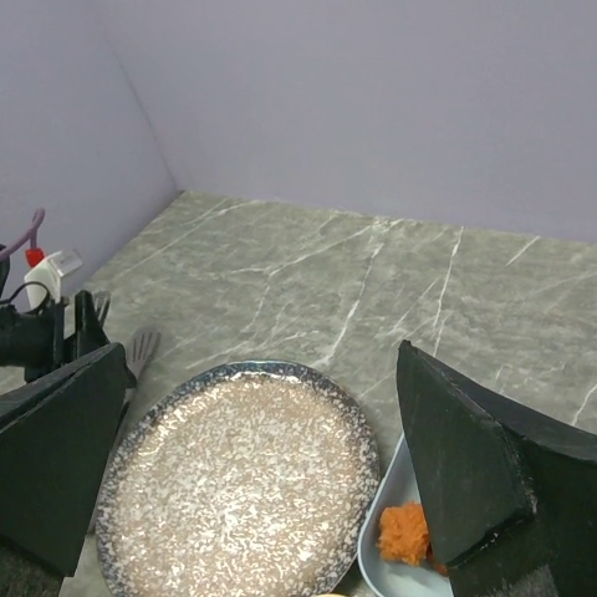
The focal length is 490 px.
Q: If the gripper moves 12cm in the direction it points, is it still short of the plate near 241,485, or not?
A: nope
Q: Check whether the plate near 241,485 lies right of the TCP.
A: nope
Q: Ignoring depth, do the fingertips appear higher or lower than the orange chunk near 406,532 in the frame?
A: higher
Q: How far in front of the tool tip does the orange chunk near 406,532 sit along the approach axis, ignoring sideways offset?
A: 0.016m
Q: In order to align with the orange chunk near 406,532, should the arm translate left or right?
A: right
